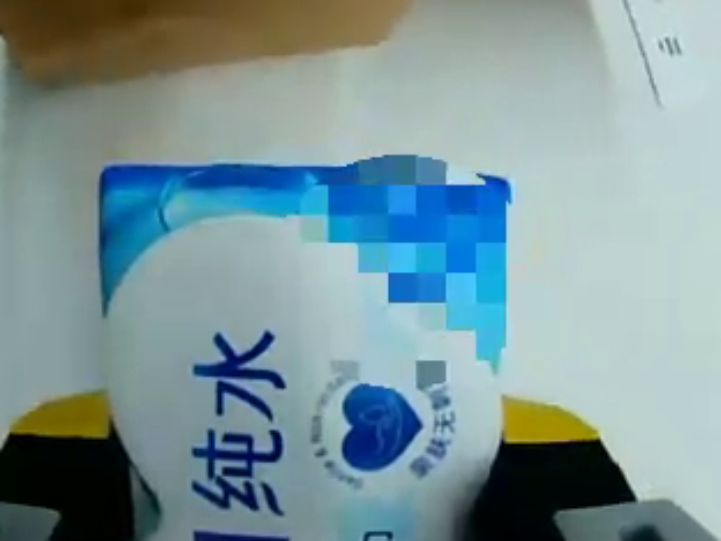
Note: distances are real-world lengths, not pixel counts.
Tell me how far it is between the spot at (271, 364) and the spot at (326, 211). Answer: about 2.8 centimetres
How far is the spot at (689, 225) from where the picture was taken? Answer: about 25.6 centimetres
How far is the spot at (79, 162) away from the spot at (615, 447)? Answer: about 31.4 centimetres
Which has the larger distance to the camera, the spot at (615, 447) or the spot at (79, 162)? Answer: the spot at (615, 447)
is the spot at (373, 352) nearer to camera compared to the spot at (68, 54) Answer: yes
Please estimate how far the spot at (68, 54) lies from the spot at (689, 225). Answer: about 34.5 centimetres
